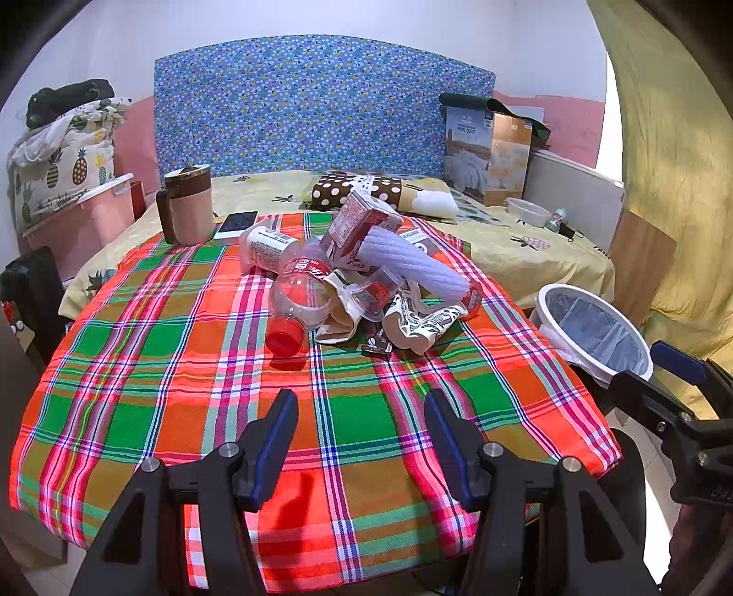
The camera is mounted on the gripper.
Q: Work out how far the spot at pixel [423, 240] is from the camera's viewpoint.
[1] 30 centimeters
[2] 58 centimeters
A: [1] 30 centimeters
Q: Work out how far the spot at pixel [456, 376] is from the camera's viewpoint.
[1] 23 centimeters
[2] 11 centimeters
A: [1] 23 centimeters
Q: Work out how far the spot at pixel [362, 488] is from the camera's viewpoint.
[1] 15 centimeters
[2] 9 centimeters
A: [1] 15 centimeters
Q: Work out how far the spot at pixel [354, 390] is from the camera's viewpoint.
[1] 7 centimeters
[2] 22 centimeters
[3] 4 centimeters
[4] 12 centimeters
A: [2] 22 centimeters
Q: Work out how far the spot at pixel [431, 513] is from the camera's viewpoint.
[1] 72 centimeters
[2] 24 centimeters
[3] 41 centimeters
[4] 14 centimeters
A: [4] 14 centimeters
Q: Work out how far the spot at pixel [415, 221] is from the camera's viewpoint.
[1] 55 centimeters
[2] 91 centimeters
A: [1] 55 centimeters
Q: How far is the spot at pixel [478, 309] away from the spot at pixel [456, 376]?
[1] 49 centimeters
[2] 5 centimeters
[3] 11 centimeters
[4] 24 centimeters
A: [3] 11 centimeters
